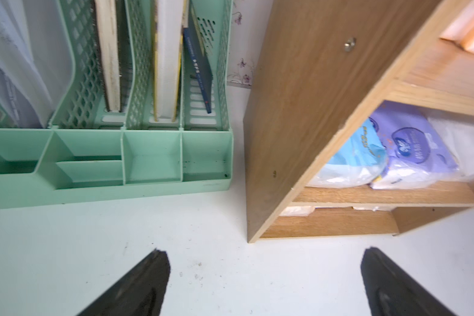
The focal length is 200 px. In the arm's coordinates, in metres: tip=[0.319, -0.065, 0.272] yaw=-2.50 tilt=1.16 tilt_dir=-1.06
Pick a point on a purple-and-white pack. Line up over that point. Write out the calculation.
Purple-and-white pack: pixel (420, 163)
Spot straight below the gripper: (215, 297)
Error right in the picture ≈ 0.199 m
Error up in the picture ≈ 0.111 m
Picture right, in the arm's axes = (cos(yaw), sin(yaw)) = (cos(-2.50), sin(-2.50)) = (-0.801, -0.598)
Picture up, in the arm's axes = (-sin(yaw), cos(yaw)) = (0.598, -0.801)
Move = error right * picture right + error up * picture up = 0.199 * (-0.801, -0.598) + 0.111 * (0.598, -0.801) = (-0.093, -0.208) m
Target = tip + move = (0.319, -0.065) + (-0.093, -0.208) = (0.226, -0.273) m
Distance to move = sqrt((-0.093)^2 + (-0.208)^2) = 0.228 m
Already lined up (within 0.02 m)? 0.228 >= 0.02, so no
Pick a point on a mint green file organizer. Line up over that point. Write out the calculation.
Mint green file organizer: pixel (190, 158)
Spot straight below the gripper: (215, 297)
Error right in the picture ≈ -0.080 m
Error up in the picture ≈ 0.201 m
Picture right, in the arm's axes = (cos(yaw), sin(yaw)) = (cos(-2.50), sin(-2.50)) = (-0.801, -0.598)
Picture up, in the arm's axes = (-sin(yaw), cos(yaw)) = (0.598, -0.801)
Move = error right * picture right + error up * picture up = -0.080 * (-0.801, -0.598) + 0.201 * (0.598, -0.801) = (0.184, -0.113) m
Target = tip + move = (0.319, -0.065) + (0.184, -0.113) = (0.503, -0.178) m
Distance to move = sqrt(0.184^2 + (-0.113)^2) = 0.216 m
Already lined up (within 0.02 m)? 0.216 >= 0.02, so no
